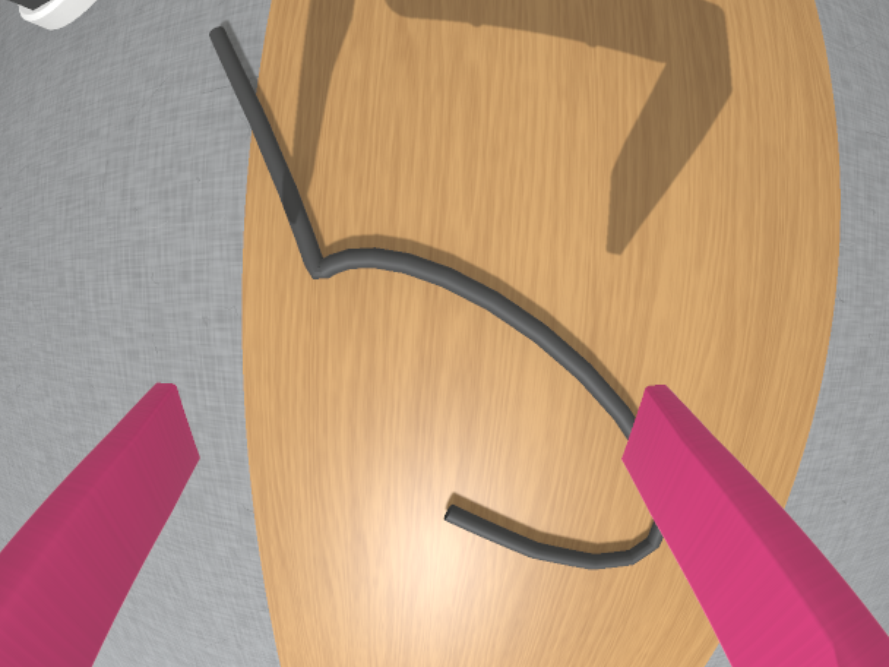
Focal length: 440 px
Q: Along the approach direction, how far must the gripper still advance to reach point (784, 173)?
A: 63 mm in the pointing direction.
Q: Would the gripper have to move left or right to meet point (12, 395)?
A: Looks like left.
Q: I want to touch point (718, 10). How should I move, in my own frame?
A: 120 mm to the right, 118 mm up and 86 mm forward, gripper frame.
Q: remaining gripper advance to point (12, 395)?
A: Estimated 85 mm.
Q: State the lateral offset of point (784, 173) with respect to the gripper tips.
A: About 142 mm to the right, I think.
